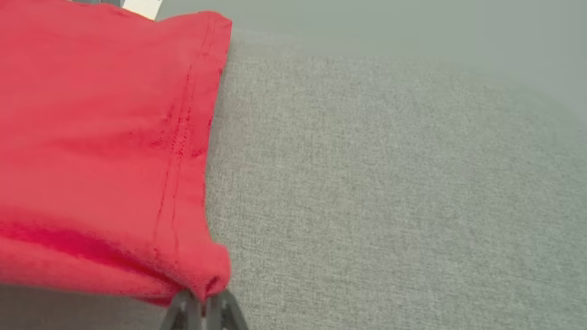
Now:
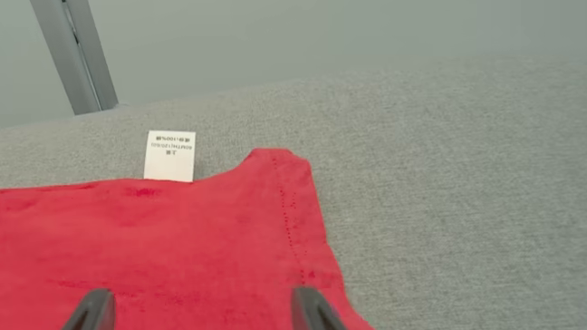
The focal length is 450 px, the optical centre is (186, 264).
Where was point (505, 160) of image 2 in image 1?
[427, 155]
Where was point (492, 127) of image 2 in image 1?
[430, 126]
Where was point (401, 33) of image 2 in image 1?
[406, 25]
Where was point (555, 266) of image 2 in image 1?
[424, 245]
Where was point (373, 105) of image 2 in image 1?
[341, 78]
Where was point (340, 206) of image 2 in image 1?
[276, 153]
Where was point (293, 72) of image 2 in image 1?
[297, 32]
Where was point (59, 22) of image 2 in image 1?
out of view
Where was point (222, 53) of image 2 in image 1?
out of view
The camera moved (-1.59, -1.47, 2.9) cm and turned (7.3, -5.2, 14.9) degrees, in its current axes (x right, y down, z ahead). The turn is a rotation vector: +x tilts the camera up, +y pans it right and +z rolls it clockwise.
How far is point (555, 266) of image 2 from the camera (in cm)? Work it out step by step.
Same point in image 1: (424, 245)
Lens distortion: too large to triangulate
Depth by eye ≈ 16.9 cm
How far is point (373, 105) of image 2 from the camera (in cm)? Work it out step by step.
Same point in image 1: (341, 78)
Lens distortion: small
Without the rotation = (341, 78) rotated by (-7.3, 5.2, -14.9) degrees = (333, 100)
Shift in x = 333 - 373 = -40 px
Pixels from centre = 333 - 186 = 147 px
Depth = (focal length × move right - pixels from centre × move ahead) / shift = (450 × (-1.59) - 147 × 2.9) / (-40) = (-715.5 - 426.3) / (-40) = -1141.8 / (-40) = 28.5 cm
